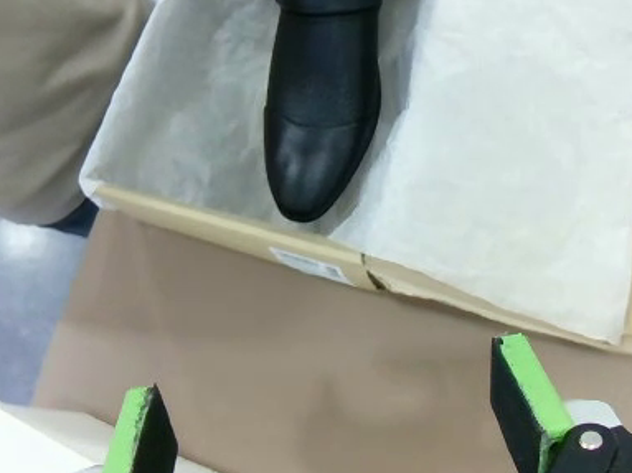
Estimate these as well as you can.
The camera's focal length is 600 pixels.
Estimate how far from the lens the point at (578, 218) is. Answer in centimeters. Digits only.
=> 40
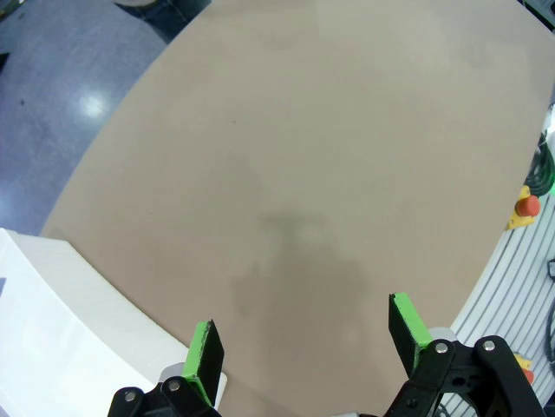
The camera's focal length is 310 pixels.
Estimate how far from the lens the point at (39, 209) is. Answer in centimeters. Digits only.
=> 148
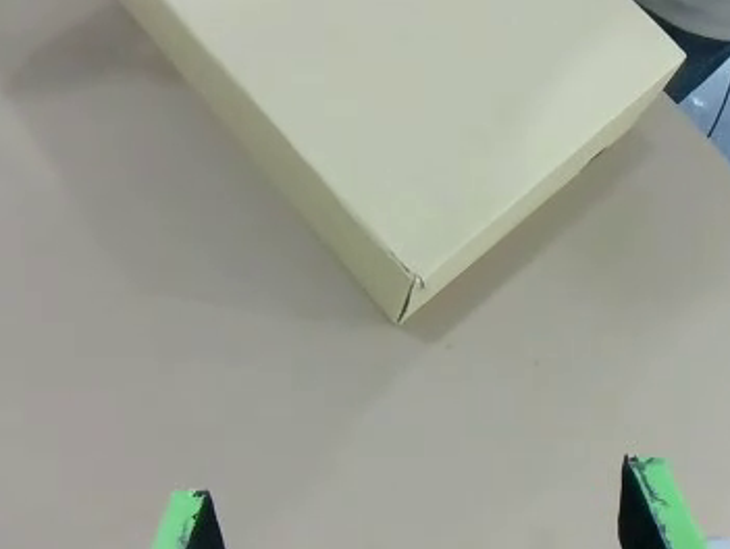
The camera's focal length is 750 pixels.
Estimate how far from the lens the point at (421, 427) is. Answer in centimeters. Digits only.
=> 47
